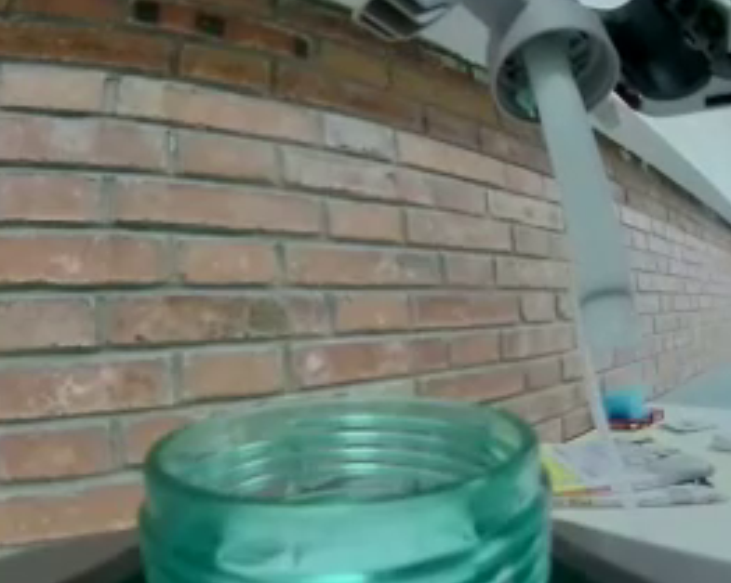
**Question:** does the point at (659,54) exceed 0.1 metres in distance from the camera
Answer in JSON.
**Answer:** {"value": true}

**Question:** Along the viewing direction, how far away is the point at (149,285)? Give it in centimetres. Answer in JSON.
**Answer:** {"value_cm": 38.1}

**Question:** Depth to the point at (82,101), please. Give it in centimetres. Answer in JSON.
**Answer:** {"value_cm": 35.7}

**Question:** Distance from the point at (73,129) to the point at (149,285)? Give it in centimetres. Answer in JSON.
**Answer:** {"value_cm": 17.5}

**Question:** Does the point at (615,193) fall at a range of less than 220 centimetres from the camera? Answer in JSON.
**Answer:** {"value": true}

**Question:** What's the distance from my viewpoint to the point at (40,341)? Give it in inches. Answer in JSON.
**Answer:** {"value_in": 12.5}

